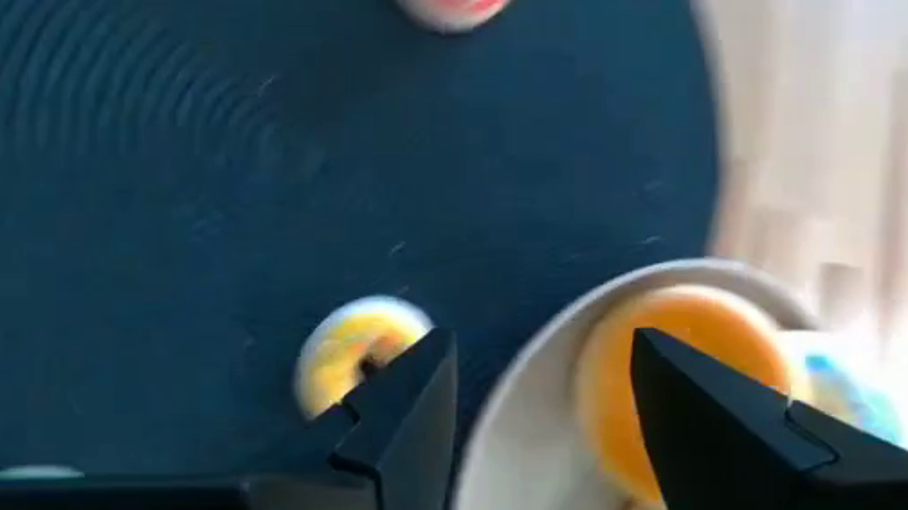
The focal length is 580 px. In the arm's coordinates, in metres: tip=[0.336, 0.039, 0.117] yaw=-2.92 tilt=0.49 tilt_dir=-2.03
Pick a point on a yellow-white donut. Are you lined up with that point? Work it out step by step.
Yellow-white donut: at (348, 354)
Going straight down, the gripper lands at: (426, 305)
Gap right in the image ≈ -0.030 m
Gap up in the image ≈ -0.015 m
Image right, in the arm's axes = (cos(yaw), sin(yaw)) = (cos(-2.92), sin(-2.92)) = (-0.976, -0.220)
Image up, in the arm's axes = (-sin(yaw), cos(yaw)) = (0.220, -0.976)
Move = gap right · image right + gap up · image up = -0.030 · (-0.976, -0.220) + (-0.015) · (0.220, -0.976) = (0.026, 0.021) m
Target = tip + move = (0.336, 0.039) + (0.026, 0.021) = (0.362, 0.060) m
Distance to move = √(0.026² + 0.021²) = 0.033 m
Lined up (within 0.02 m)? 0.033 ≥ 0.02, so no
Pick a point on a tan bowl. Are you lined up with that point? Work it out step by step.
Tan bowl: at (516, 420)
Going straight down, the gripper lands at: (426, 305)
Gap right in the image ≈ 0.031 m
Gap up in the image ≈ -0.042 m
Image right, in the arm's axes = (cos(yaw), sin(yaw)) = (cos(-2.92), sin(-2.92)) = (-0.976, -0.220)
Image up, in the arm's axes = (-sin(yaw), cos(yaw)) = (0.220, -0.976)
Move = gap right · image right + gap up · image up = 0.031 · (-0.976, -0.220) + (-0.042) · (0.220, -0.976) = (-0.039, 0.034) m
Target = tip + move = (0.336, 0.039) + (-0.039, 0.034) = (0.297, 0.073) m
Distance to move = √((-0.039)² + 0.034²) = 0.052 m
Lined up (within 0.02 m)? 0.052 ≥ 0.02, so no
